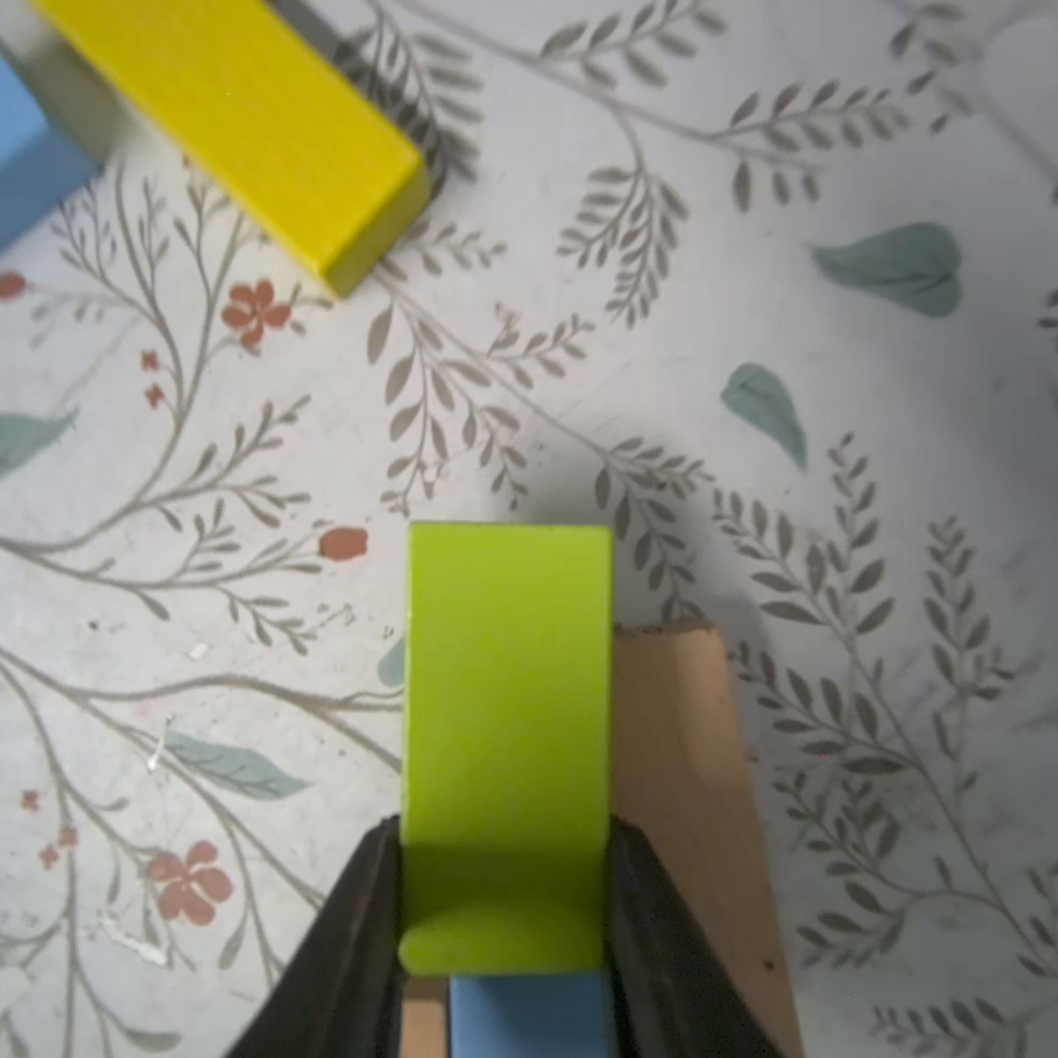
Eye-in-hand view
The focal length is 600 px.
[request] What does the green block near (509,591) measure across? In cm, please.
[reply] 2.9
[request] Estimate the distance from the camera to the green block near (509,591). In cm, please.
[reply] 8.5
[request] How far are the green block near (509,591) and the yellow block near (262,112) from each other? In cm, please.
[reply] 9.4
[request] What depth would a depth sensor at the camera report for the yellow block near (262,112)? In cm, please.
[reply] 10.9
